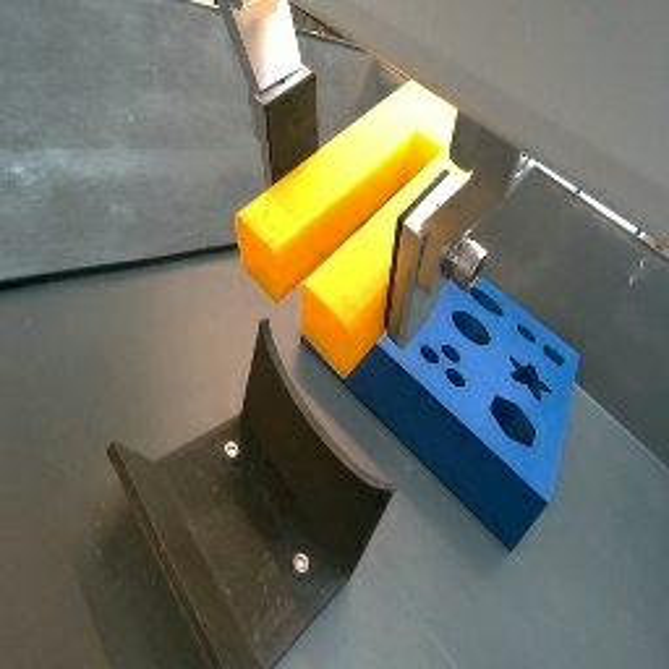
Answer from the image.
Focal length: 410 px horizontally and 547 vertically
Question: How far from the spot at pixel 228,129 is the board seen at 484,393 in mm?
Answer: 345 mm

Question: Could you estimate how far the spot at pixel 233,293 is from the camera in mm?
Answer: 409 mm

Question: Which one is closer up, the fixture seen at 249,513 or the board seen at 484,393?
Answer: The fixture

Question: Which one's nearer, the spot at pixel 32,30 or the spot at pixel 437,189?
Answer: The spot at pixel 437,189

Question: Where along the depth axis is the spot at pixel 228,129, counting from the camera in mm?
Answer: 462 mm

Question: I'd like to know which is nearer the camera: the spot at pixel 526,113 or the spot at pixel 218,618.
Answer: The spot at pixel 526,113

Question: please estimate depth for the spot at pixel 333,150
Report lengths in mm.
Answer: 149 mm

